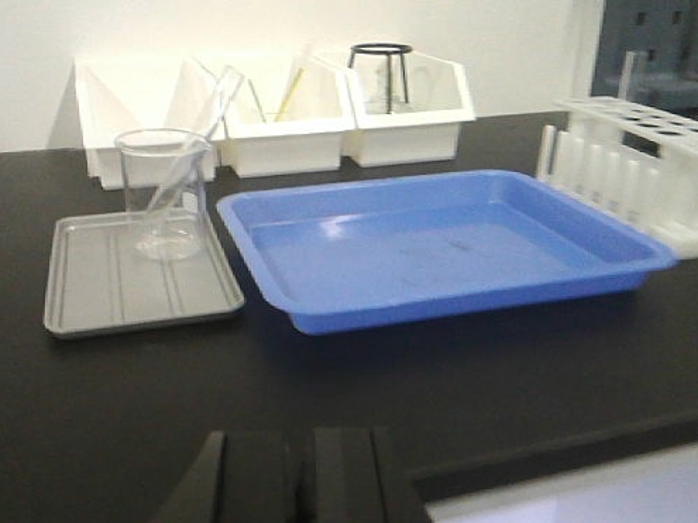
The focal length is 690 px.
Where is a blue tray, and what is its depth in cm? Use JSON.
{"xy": [356, 254], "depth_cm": 62.7}
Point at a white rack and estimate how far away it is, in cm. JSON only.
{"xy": [666, 193], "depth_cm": 61.8}
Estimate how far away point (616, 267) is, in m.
0.525
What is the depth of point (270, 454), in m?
0.106
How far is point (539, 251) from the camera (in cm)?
62.6
